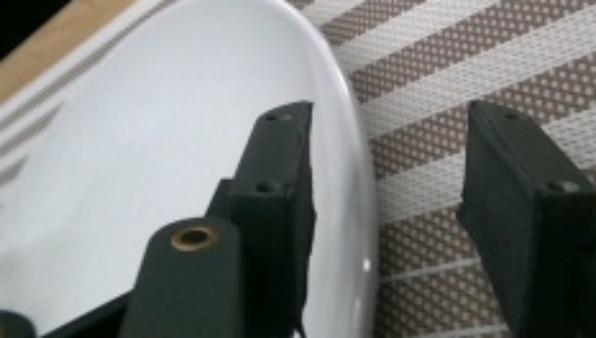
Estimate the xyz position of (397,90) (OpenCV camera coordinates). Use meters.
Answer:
(0.025, -0.020, 0.137)

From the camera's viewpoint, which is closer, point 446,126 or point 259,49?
point 446,126

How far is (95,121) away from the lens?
0.224 metres

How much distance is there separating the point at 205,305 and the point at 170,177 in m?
0.136

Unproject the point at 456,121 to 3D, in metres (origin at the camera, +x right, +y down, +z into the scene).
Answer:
(0.035, -0.011, 0.121)

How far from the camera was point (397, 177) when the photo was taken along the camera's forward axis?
127mm

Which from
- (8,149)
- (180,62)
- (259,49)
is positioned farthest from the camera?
(8,149)

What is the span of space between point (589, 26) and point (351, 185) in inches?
2.31

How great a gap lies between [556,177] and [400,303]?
0.056m

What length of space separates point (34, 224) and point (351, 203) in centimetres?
17.5

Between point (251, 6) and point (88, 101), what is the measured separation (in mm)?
93

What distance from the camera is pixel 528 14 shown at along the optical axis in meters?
0.116

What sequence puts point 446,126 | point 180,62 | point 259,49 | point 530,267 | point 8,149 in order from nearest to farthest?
point 530,267 → point 446,126 → point 259,49 → point 180,62 → point 8,149

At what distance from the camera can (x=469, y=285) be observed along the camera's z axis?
0.351 ft

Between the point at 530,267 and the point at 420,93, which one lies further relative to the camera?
the point at 420,93

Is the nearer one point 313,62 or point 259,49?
point 313,62

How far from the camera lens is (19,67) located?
381 millimetres

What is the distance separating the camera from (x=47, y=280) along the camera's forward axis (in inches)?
8.62

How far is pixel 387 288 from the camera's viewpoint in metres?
0.120

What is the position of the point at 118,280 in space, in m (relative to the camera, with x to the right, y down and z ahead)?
(-0.058, 0.036, 0.191)

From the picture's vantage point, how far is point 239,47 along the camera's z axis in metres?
0.177

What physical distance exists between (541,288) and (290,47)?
0.102m

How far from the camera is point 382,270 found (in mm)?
122
